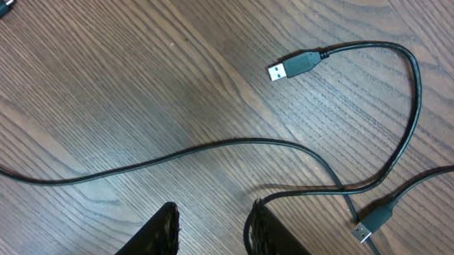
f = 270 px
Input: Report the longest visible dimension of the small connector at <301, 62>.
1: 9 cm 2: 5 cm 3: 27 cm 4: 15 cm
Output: 2
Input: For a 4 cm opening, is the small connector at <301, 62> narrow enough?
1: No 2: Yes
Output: 2
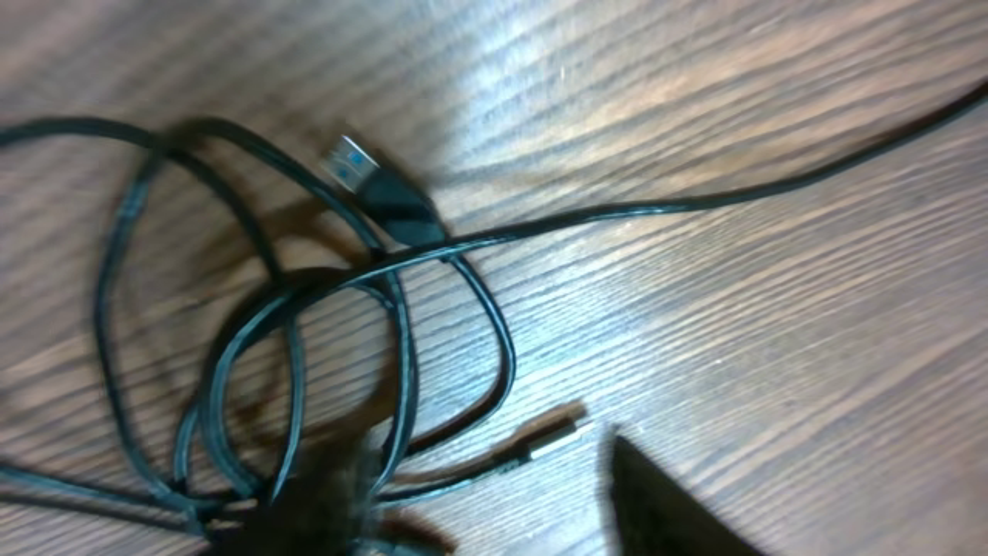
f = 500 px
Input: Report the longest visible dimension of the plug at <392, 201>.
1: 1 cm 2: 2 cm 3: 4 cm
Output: 3
